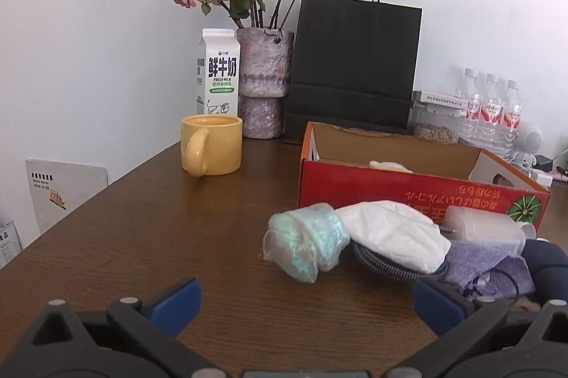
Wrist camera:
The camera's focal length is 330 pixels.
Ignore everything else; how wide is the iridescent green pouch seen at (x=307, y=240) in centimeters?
6.3cm
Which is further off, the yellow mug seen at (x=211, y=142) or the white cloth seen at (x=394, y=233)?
The yellow mug
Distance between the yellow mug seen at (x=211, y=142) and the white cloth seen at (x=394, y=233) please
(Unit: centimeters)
29.6cm
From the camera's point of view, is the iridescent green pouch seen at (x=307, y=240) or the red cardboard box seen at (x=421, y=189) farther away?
The red cardboard box
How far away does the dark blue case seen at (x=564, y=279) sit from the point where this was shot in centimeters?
24.6cm
